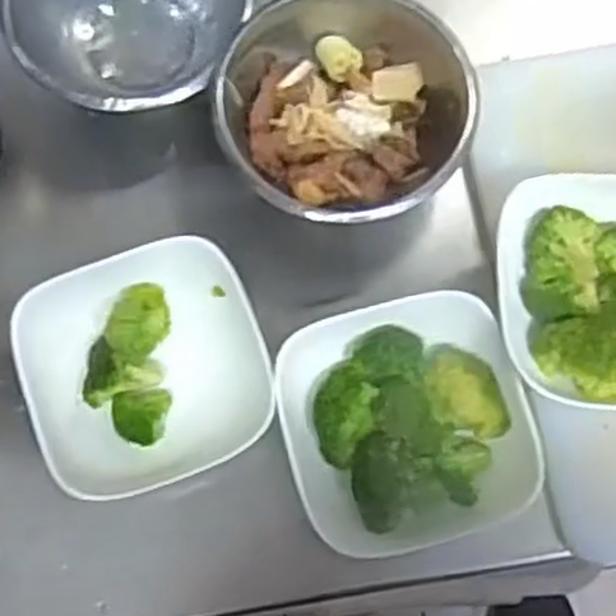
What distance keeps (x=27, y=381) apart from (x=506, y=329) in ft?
0.980

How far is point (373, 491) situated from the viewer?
0.552m

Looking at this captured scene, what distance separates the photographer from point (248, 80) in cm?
63.0

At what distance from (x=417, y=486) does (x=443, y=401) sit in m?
0.056

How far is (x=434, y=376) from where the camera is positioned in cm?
57.0

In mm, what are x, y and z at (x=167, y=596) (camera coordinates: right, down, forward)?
(-93, 191, 605)

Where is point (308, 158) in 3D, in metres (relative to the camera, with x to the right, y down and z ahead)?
(0.000, -0.101, 0.617)

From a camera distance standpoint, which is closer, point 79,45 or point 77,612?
point 77,612

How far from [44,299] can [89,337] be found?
4.0 cm

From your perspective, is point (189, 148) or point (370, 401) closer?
point (370, 401)

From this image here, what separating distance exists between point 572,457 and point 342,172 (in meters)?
0.239

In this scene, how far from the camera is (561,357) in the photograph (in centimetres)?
55.8

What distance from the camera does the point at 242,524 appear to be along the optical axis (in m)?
0.638

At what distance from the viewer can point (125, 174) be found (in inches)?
25.38

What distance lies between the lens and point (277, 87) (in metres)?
0.621

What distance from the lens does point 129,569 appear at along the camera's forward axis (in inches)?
23.51

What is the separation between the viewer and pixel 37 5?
624 mm

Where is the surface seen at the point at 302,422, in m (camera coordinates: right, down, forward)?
(-0.003, 0.072, 0.572)

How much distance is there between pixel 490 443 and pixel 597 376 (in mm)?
80

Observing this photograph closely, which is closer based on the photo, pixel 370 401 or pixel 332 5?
pixel 370 401

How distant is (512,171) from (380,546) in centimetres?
27.1
